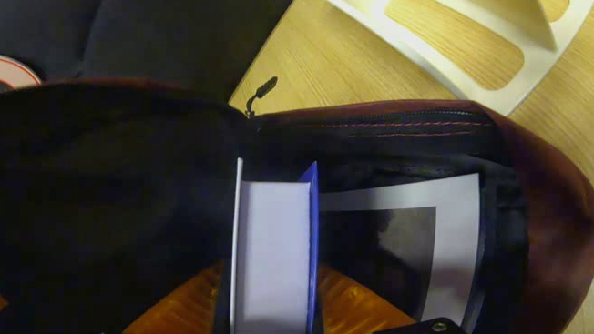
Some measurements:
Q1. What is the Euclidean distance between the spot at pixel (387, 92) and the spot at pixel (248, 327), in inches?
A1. 10 inches

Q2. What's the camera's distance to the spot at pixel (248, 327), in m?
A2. 0.10 metres

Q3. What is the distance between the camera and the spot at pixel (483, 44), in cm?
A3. 19 centimetres

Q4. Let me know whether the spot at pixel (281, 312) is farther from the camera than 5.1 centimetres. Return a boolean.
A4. true

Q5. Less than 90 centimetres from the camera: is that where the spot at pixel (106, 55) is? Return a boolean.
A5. true

